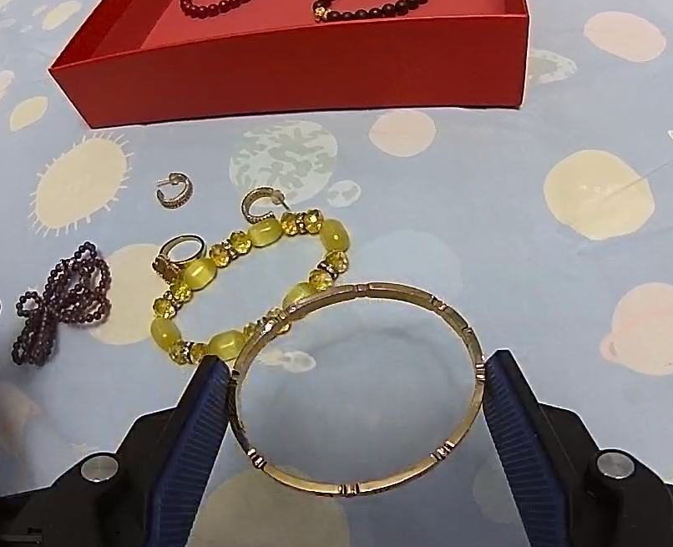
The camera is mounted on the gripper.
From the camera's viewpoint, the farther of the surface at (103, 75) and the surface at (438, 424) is the surface at (103, 75).
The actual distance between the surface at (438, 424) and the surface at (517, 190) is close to 0.097 m.
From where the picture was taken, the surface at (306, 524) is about 0.151 m away.
